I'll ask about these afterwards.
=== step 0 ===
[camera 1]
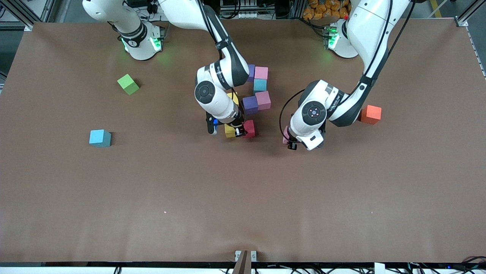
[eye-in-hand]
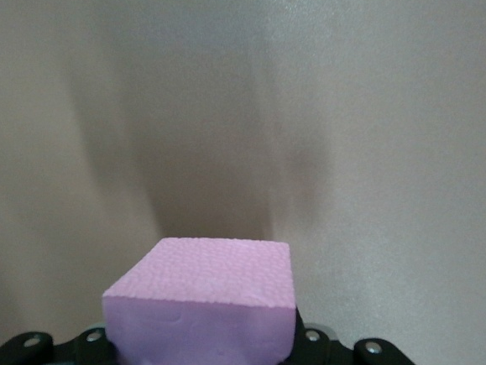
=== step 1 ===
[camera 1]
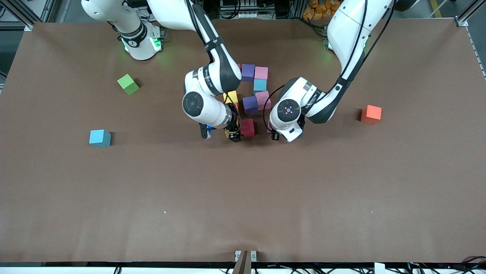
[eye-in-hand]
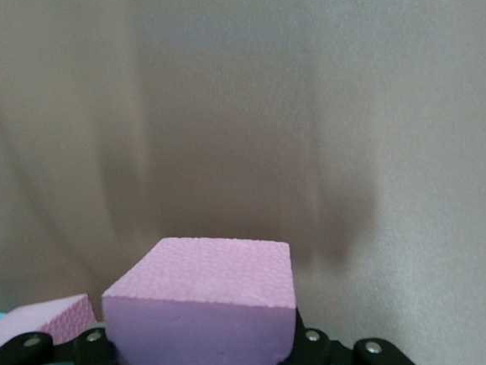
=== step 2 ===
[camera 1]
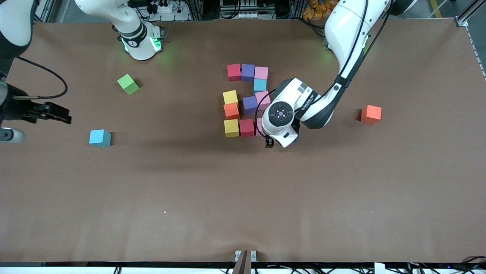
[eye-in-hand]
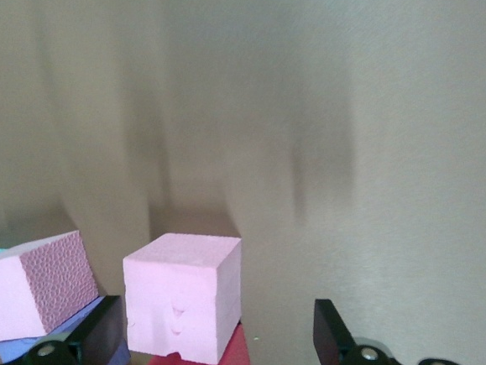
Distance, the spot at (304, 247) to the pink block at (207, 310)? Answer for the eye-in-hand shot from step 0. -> That's roughly 4.2 in.
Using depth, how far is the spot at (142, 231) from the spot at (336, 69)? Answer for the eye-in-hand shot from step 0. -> About 5.9 in, straight-line.
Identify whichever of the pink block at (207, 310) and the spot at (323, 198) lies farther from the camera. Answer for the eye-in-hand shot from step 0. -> That would be the spot at (323, 198).
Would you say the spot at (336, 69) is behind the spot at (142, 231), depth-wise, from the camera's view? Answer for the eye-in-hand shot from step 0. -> No.
